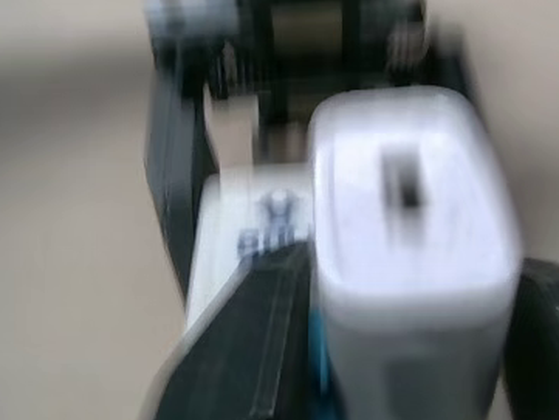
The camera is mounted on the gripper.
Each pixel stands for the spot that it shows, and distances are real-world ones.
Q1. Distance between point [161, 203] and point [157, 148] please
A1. 1.6 cm

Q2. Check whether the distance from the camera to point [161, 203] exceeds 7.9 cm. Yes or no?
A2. yes

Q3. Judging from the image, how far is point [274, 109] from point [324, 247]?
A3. 11.5 cm

